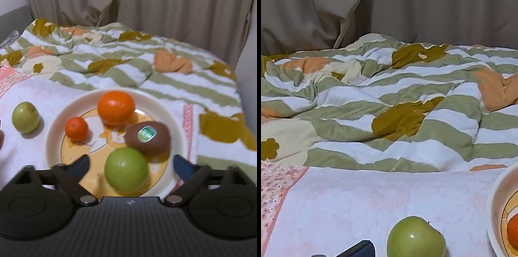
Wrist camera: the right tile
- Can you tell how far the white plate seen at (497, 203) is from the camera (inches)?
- About 10.5 inches.
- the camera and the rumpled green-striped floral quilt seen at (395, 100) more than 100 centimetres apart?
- No.
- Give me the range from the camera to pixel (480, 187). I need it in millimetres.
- About 317 millimetres.
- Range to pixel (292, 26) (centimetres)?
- About 126.0 centimetres.
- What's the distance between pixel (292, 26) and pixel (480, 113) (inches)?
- About 40.2 inches.
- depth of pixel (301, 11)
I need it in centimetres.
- About 123.6 centimetres.
